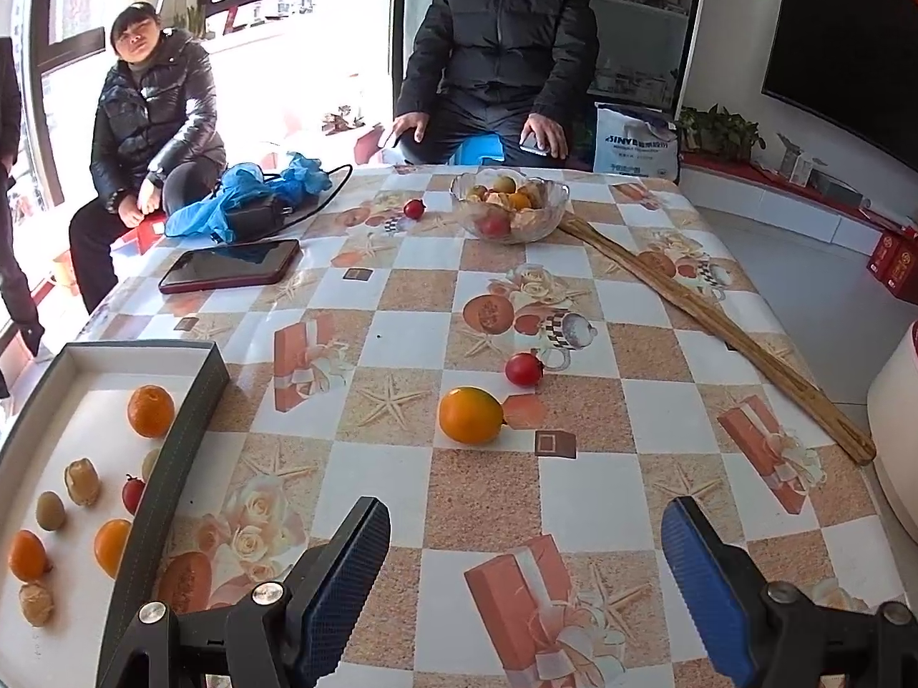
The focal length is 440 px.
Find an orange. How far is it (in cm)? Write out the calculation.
Position in the image: (469, 415)
Edges: (437, 415), (504, 415)
Size in the image = 504 - 437 = 67 px
Physical size ≈ 3.8 cm
Depth = focal length · physical size / size in the image = 440 · 3.8 / 67 = 25.0 cm
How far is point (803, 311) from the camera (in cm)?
148.8
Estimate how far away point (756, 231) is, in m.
1.91
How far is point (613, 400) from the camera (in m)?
0.30
